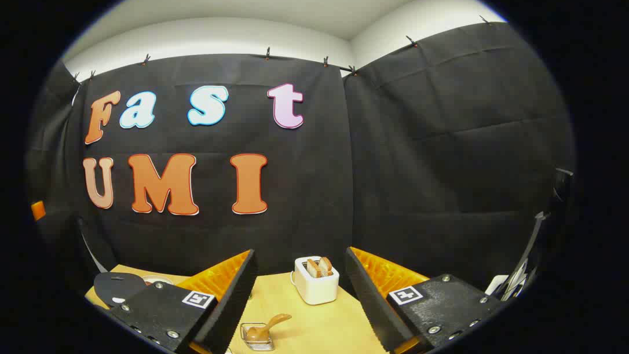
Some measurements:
What's the depth to the white chopstick holder @ (317, 286)? 20.2 in
What's the depth to the spot at pixel (265, 205)? 32.7 in
What's the depth to the spot at pixel (281, 149)? 34.0 in
What's the depth to the spot at pixel (278, 213)? 33.6 in
What's the depth to the spot at pixel (432, 177)? 25.9 in
What's the depth to the spot at pixel (375, 47)? 57.4 in
What is the true 3D distance from the spot at pixel (281, 149) to the spot at pixel (255, 171)? 6.9 in
Distance, the spot at pixel (259, 103) to the white chopstick holder @ (317, 286)? 35.9 in
